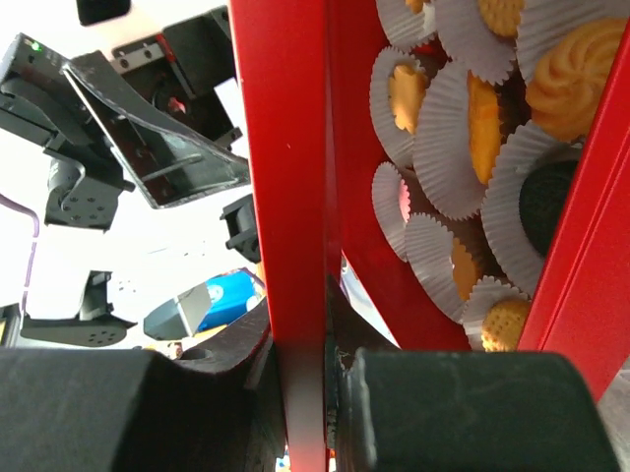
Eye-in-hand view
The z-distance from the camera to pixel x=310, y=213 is 64mm.
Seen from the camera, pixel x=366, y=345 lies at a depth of 79mm.
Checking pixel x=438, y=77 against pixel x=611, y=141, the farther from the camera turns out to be pixel x=438, y=77.
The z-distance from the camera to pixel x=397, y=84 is 256mm.
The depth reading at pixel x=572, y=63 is 128mm.
